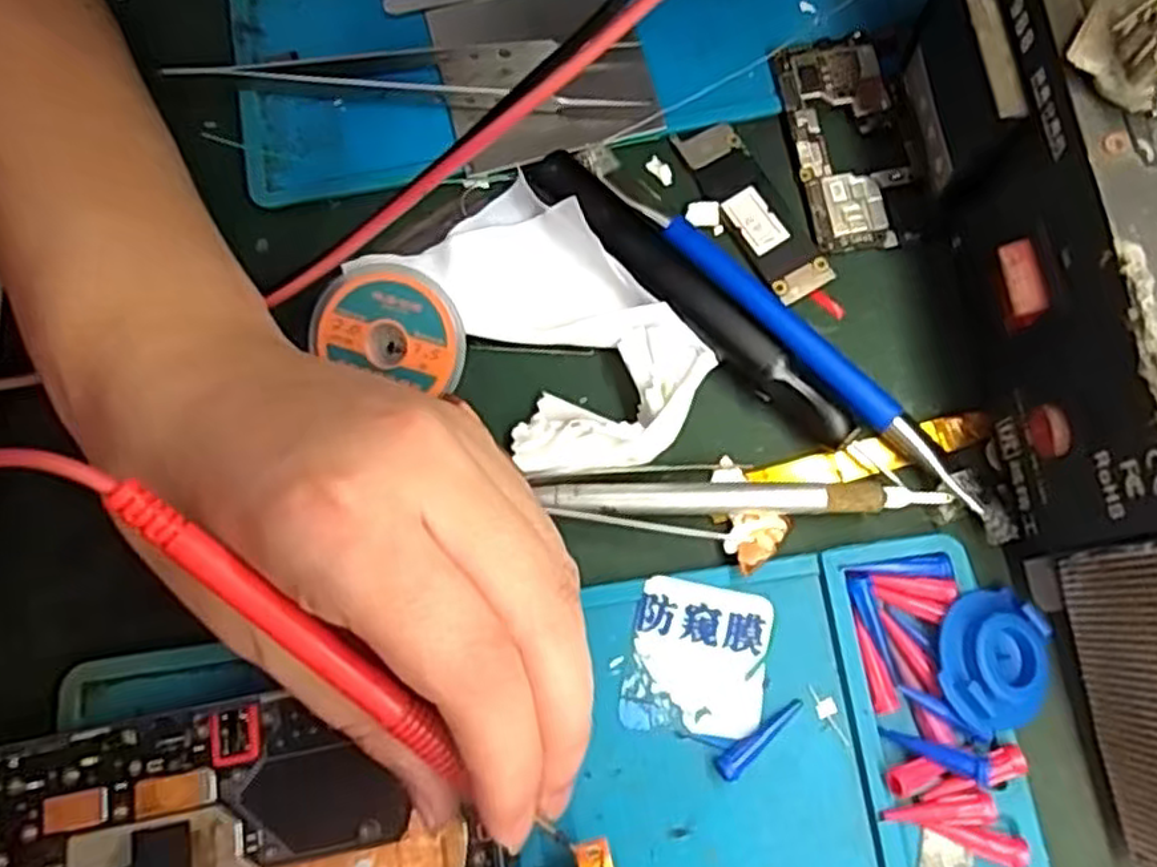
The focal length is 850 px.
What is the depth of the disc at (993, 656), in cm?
22.1
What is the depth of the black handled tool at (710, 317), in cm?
25.0
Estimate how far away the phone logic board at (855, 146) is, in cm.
27.2
